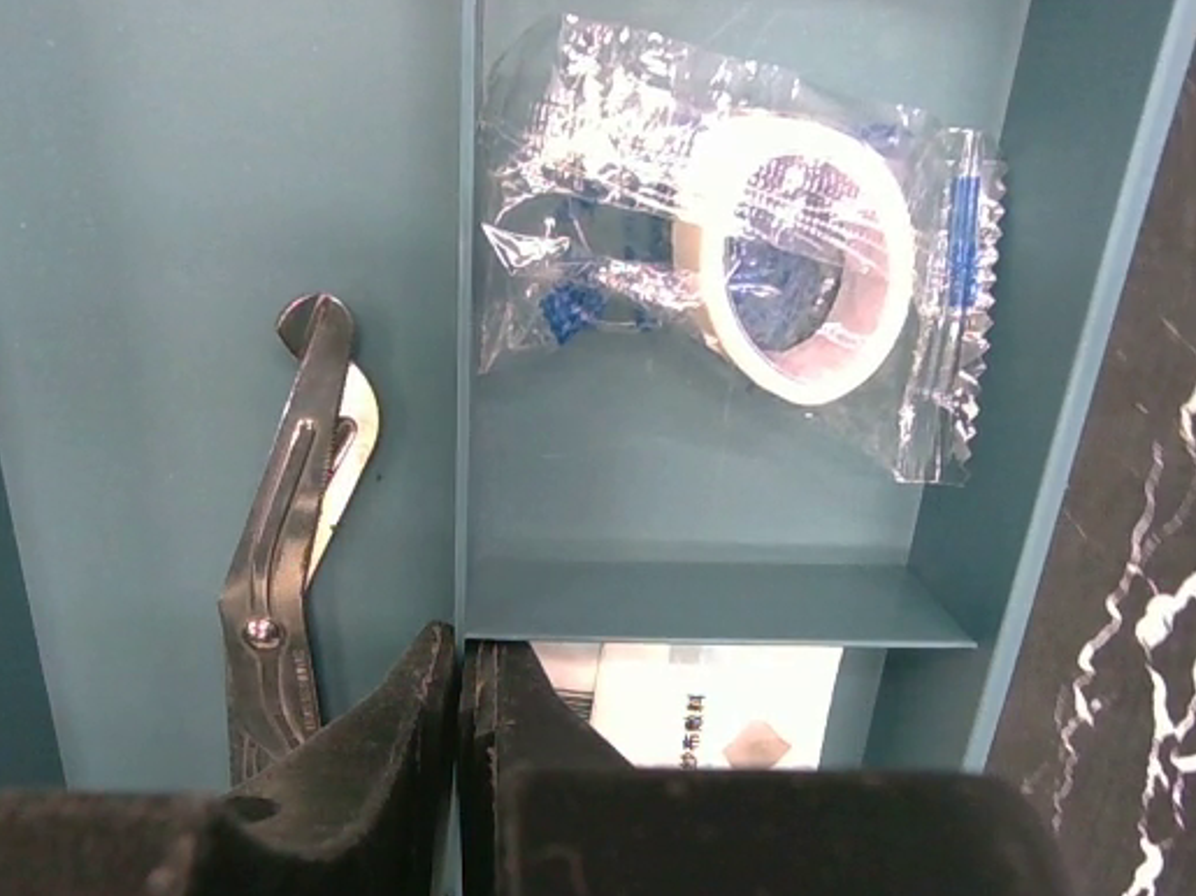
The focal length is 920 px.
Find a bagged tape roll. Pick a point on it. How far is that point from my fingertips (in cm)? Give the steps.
Where the fingertips would meet: pixel (465, 636), depth ≈ 14.9 cm
Bagged tape roll: pixel (834, 200), depth ≈ 10.9 cm
Ahead = object depth − fingertip depth = 10.9 − 14.9 = -4.0 cm
Right of the fingertips ≈ 4.6 cm
Down from the fingertips ≈ -5.7 cm
Straight-line distance = √(ahead² + right² + down²) = √((-4.0)² + 4.6² + (-5.7)²) = 8.3 cm
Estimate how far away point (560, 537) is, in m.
0.142
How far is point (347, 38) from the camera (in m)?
0.114
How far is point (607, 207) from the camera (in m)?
0.110
